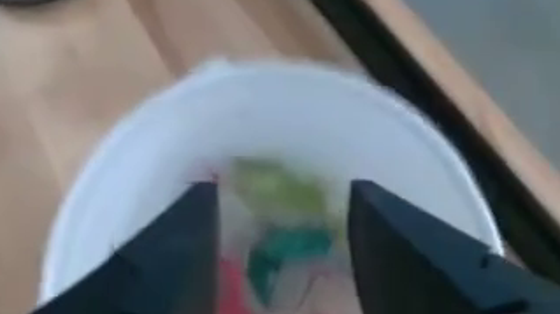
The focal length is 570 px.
From the viewpoint of this photo, the surface at <206, 313> is 8.9 centimeters away.
The surface at <183, 256> appears at a camera distance of 7.5 centimeters.
The surface at <545, 74> has a depth from the camera of 127.1 centimeters.
Checking the surface at <241, 134> against the surface at <343, 241>, the one with less depth is the surface at <241, 134>.
The z-distance from the camera to the surface at <552, 221> is 28.8 centimeters.
Straight-line distance, the surface at <552, 221> to the surface at <206, 313>: 24.4 centimeters.
As far as I can tell, the surface at <420, 27> is 33.1 centimeters from the camera.
